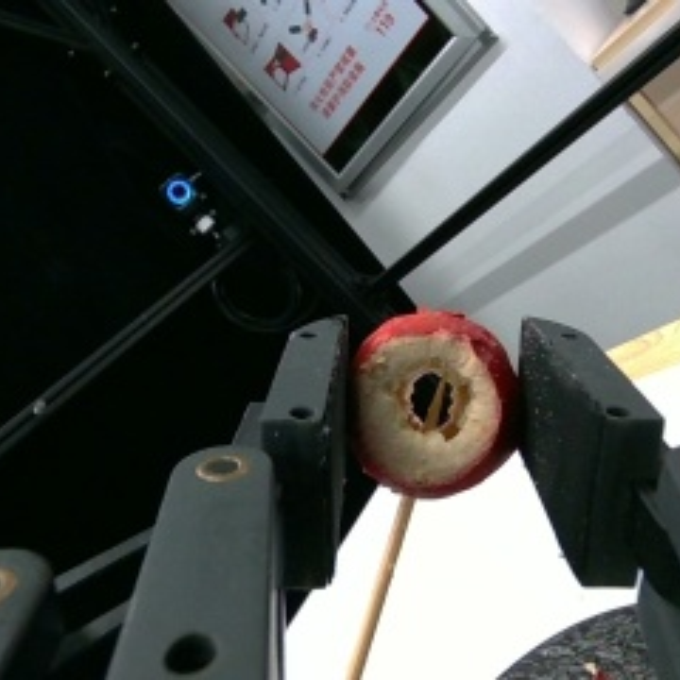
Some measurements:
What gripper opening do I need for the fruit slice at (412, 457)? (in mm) around 26 millimeters
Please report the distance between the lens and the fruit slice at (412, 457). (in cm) around 10.2 centimeters
